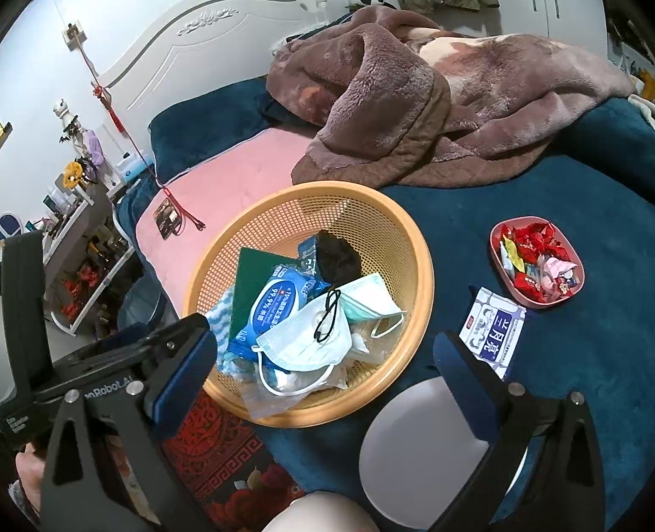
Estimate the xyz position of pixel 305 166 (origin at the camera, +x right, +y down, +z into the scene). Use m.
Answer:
(-0.038, -0.178, 0.443)

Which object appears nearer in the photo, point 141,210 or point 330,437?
point 330,437

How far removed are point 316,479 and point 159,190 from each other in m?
0.86

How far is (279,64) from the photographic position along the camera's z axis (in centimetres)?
64.7

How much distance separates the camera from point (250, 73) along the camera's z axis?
888 millimetres

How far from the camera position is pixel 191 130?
701mm

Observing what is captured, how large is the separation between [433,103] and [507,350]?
377mm

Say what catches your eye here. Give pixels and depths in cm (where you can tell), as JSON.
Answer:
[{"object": "yellow mesh basket", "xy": [410, 230]}, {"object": "white plate", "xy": [423, 446], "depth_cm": 10.4}, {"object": "black hair tie", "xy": [328, 317]}, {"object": "dark pouch", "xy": [338, 257], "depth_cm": 31.9}, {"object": "brown fleece blanket", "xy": [410, 103], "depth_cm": 33.7}, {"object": "small white-and-blue tissue packet", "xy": [495, 327], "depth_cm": 23.1}]

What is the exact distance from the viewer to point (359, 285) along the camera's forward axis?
0.933 ft

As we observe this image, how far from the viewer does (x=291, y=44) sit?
28.41 inches

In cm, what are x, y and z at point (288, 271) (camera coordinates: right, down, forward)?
(-4.4, 0.7, 29.0)

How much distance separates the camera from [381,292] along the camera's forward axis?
0.904 ft

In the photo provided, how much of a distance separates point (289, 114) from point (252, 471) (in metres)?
1.09

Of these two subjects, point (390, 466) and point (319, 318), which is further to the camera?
point (319, 318)

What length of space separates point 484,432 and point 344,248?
274mm

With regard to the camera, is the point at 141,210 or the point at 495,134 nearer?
the point at 495,134

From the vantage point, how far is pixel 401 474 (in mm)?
99

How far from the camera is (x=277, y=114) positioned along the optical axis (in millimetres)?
675
